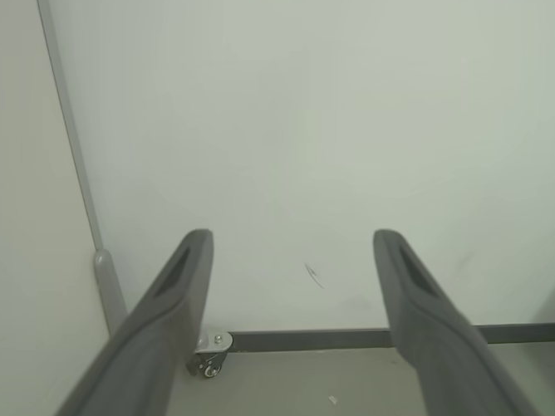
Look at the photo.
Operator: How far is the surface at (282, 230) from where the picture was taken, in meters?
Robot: The surface at (282, 230) sits about 0.664 m away.
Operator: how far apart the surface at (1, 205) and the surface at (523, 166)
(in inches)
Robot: They're about 27.3 in apart.
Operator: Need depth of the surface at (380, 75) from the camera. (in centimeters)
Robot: About 54.5 cm from the camera.
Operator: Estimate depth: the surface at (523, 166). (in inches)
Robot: Around 23.8 in.
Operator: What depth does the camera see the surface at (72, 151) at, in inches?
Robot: That's 22.5 in.
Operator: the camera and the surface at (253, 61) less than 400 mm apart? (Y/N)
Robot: N.
